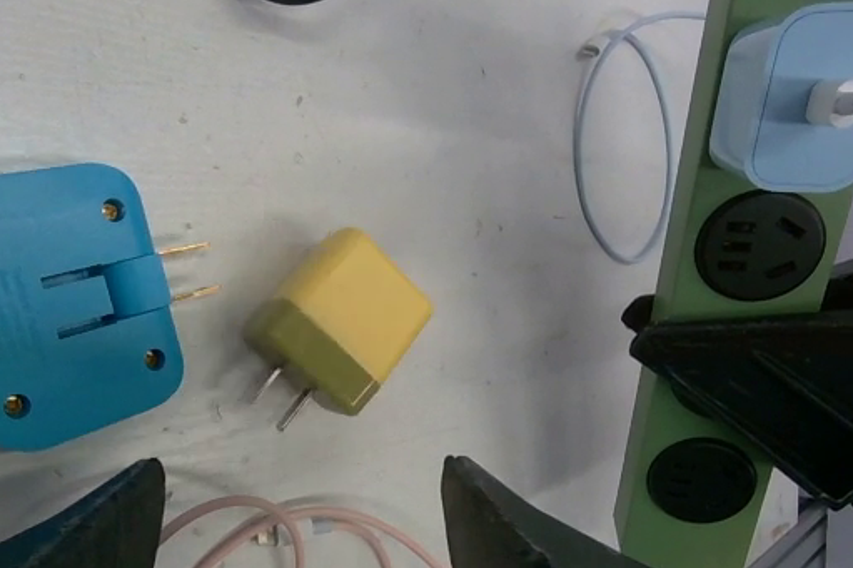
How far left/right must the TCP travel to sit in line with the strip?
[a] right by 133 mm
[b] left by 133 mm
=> [a]
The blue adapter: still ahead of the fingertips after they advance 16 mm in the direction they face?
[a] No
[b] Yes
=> [b]
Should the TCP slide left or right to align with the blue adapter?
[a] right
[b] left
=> [b]
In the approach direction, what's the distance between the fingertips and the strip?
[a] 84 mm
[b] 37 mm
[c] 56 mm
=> [a]
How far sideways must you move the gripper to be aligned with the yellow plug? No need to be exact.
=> Right by 8 mm.
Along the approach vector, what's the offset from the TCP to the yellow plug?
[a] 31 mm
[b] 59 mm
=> [b]
